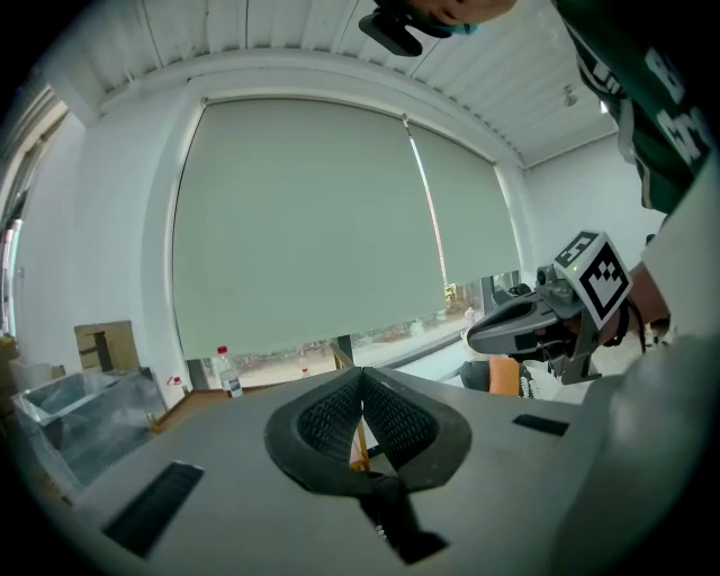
- the point at 396,214 depth from viewpoint: 117.9 cm
- point-to-point distance the point at 425,137–the point at 244,320: 230.2 cm
- Euclidean distance the point at 299,287 to the point at 353,312: 34.6 cm
- the point at 296,241 → the point at 396,214 length: 73.2 cm
- the point at 296,241 distance to camera: 91.7 cm
- the point at 299,287-the point at 384,343 closer to camera: The point at 299,287
